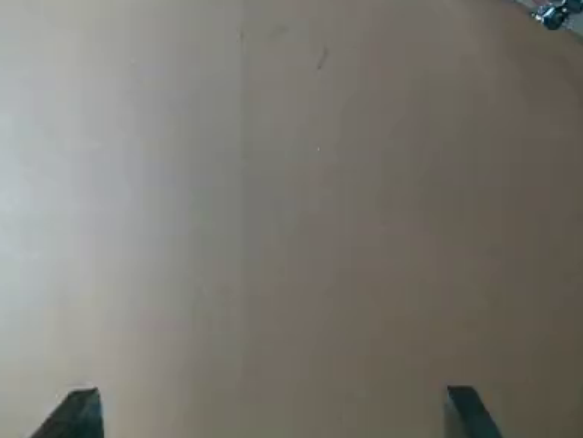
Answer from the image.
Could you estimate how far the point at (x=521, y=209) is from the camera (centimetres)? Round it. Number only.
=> 62
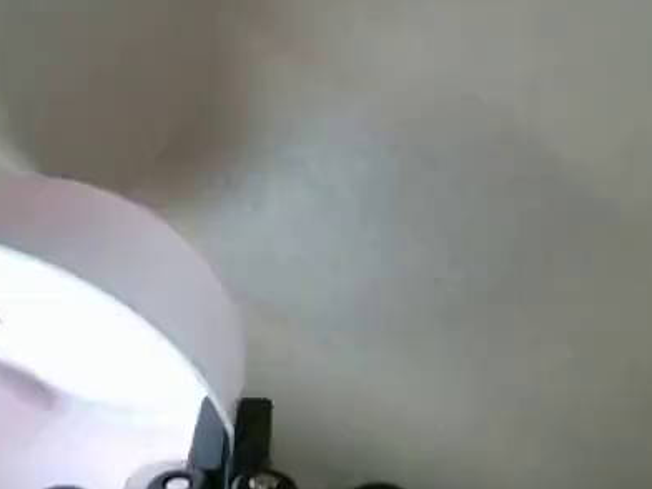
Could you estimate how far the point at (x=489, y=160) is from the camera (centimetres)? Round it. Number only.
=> 24
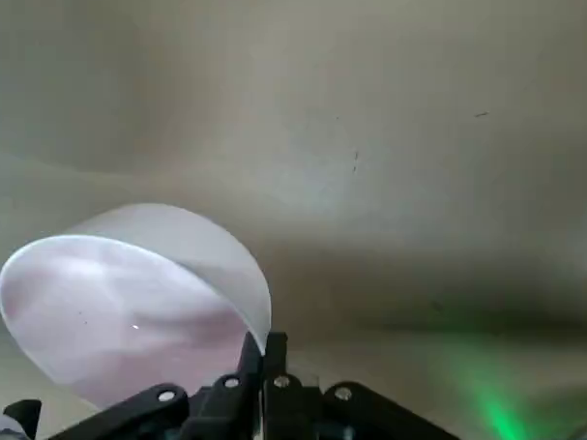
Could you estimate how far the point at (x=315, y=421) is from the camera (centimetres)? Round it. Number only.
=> 9
